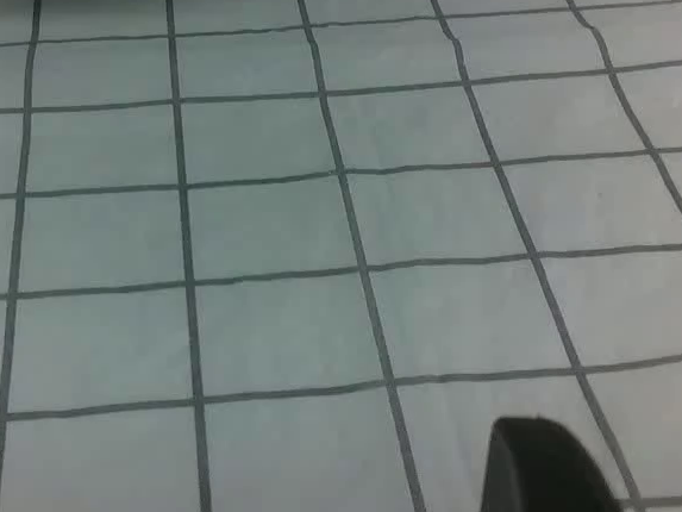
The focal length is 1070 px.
distance from camera to the point at (292, 180), in millimetres? No need to be exact. Tell me briefly.
Roughly 321 mm.
nearer the camera? the point at (211, 438) or the point at (467, 193)
Tell me briefly.
The point at (211, 438) is closer to the camera.
What's the distance to the point at (640, 509) from the camera position, in millimetres? No need to be exact. Tell me briefly.
It's 251 mm away.
At what distance from the camera does the point at (69, 294) appear, in millimetres? No need to be exact. Tell me briefly.
Around 284 mm.
Report the depth value at the point at (48, 248). Give it in millimetres. No need to be exact. Tell me briefly.
About 295 mm from the camera.
From the camera, how far is the point at (456, 311), in millimetres? No need to be exact. Tell me briefly.
289 mm from the camera.
Based on this photo, what's the distance between the point at (640, 509) and the point at (456, 311), in millimetres? No need to be exact. Tell me briefly.
They're about 67 mm apart.
What's the length of the vector from the point at (69, 294) to the point at (48, 248), in millimetres? No need to be exact. Tell me briefly.
~19 mm
